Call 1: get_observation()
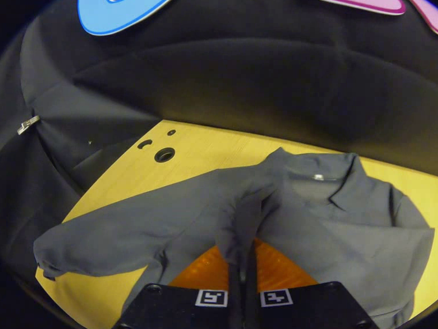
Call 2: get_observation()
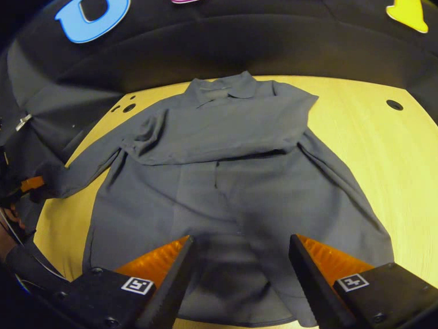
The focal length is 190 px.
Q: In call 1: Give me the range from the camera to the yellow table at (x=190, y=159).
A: About 16.2 inches from the camera.
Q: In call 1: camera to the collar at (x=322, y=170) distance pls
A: 11.8 inches, roughly.
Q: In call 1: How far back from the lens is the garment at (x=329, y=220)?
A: Maybe 9.2 inches.
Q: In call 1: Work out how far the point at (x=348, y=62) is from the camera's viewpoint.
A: It's 6.0 inches away.
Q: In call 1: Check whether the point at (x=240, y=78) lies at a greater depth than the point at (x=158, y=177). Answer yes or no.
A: No.
